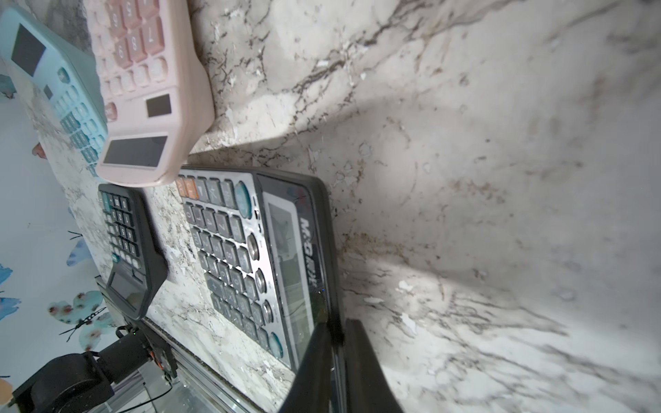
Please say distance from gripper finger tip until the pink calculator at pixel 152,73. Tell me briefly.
16.3 cm away.
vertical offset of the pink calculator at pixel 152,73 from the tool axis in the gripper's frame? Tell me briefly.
Shift 9.2 cm up.
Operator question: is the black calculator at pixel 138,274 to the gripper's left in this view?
yes
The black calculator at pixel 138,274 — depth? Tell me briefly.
27.8 cm from the camera.
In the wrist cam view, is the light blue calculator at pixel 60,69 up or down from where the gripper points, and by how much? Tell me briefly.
9.7 cm up relative to the gripper axis.
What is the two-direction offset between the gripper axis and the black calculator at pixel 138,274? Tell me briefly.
It's 23.5 cm left and 10.6 cm down.
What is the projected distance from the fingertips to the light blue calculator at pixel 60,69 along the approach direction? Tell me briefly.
16.8 cm from the fingertips.
